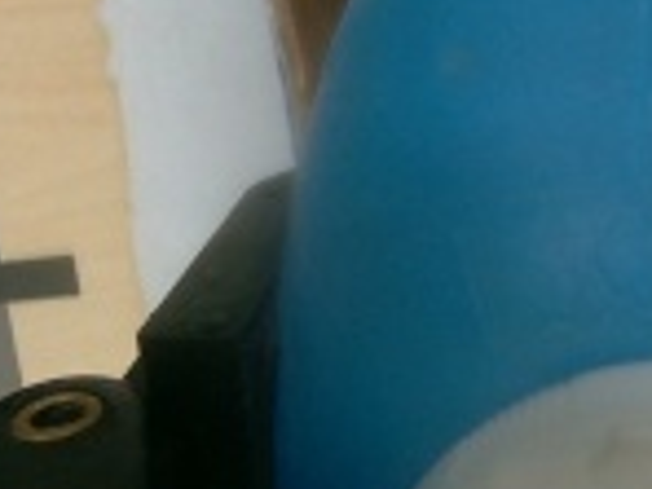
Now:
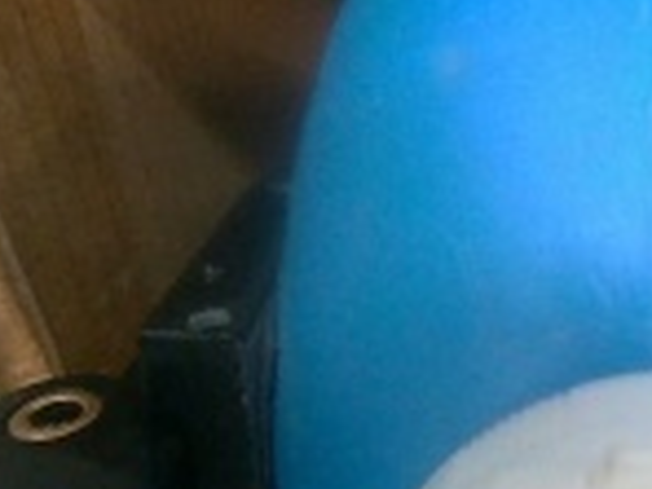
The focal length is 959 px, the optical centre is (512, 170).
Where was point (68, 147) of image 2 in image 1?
[301, 7]
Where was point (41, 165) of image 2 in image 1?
[298, 9]
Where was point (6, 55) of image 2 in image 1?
out of view
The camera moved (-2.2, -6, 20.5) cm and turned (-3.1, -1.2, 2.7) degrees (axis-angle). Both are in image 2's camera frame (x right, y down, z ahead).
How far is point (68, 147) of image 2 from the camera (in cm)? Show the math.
In image 1: (301, 7)
Lens distortion: small
Without the rotation = (301, 7) rotated by (3.1, 1.2, -2.7) degrees = (311, -36)
Disparity in x = 311 − 68 = 243 px
Pixels from centre = 311 − 512 = -201 px
Depth = (focal length × move right − pixels from centre × move ahead) ÷ disparity = (959 × (-2.2) − (-201) × 20.5) ÷ 243 = (-2109.8 − (-4120.5)) ÷ 243 = 2010.7 ÷ 243 = 8.3 cm
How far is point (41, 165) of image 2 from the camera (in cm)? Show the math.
In image 1: (298, 9)
Lens distortion: small
Without the rotation = (298, 9) rotated by (3.1, 1.2, -2.7) degrees = (308, -34)
Disparity in x = 308 − 41 = 267 px
Pixels from centre = 308 − 512 = -204 px
Depth = (focal length × move right − pixels from centre × move ahead) ÷ disparity = (959 × (-2.2) − (-204) × 20.5) ÷ 267 = (-2109.8 − (-4182)) ÷ 267 = 2072.2 ÷ 267 = 7.8 cm
